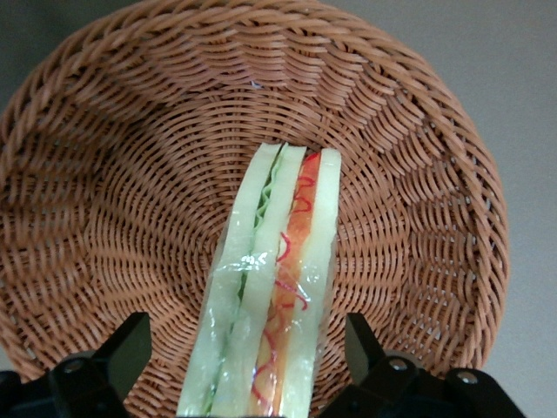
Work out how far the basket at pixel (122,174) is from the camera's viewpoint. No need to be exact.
9 in.

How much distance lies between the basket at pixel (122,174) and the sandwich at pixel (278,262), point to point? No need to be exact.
5 in.

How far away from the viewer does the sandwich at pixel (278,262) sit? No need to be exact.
6 in.

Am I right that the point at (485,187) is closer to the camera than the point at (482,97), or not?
Yep.

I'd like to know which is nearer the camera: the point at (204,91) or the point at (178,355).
The point at (204,91).

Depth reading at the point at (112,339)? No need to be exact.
5 in.

